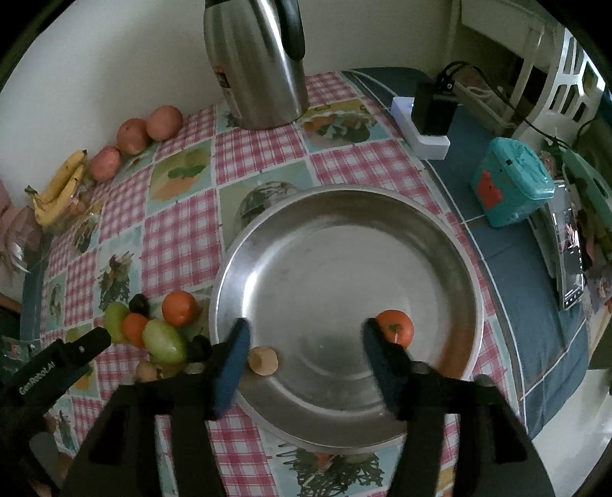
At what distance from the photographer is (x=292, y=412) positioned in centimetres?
16.7

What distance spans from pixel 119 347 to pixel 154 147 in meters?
0.360

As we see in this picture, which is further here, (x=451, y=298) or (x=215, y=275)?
(x=215, y=275)

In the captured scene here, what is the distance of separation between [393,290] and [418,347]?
58 millimetres

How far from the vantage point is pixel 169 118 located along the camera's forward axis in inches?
12.31

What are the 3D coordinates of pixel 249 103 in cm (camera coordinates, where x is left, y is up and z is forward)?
(7.7, 22.1, 26.3)

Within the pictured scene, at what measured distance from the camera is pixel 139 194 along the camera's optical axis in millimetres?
299

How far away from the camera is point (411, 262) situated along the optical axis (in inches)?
8.18

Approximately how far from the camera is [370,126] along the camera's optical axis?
11.07 inches

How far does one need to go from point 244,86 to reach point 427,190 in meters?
0.266

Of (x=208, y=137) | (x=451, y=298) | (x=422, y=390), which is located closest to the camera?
(x=422, y=390)

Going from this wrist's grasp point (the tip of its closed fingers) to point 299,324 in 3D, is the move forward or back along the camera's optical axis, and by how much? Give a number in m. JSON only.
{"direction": "forward", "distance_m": 0.077}

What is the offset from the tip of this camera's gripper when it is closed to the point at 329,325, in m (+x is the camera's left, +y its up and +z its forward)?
(-0.021, -0.019, 0.073)

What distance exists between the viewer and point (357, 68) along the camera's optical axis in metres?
0.358

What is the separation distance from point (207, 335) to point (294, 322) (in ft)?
0.293

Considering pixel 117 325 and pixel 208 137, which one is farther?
pixel 208 137

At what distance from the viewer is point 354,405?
17.3cm

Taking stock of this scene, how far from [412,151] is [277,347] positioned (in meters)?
0.282

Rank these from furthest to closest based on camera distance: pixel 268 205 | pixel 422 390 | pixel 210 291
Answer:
1. pixel 268 205
2. pixel 210 291
3. pixel 422 390

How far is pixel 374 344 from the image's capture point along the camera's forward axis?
0.100 metres

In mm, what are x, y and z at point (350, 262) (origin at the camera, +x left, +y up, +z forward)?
(-43, 0, 219)

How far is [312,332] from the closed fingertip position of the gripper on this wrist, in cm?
7.7

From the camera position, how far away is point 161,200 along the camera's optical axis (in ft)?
0.933

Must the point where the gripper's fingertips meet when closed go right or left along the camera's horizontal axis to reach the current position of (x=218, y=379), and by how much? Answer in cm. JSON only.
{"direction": "left", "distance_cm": 3.2}

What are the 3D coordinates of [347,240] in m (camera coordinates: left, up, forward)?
(-0.041, 0.022, 0.226)

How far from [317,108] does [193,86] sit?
0.832 ft

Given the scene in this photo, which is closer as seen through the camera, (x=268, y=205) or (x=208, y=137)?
(x=268, y=205)
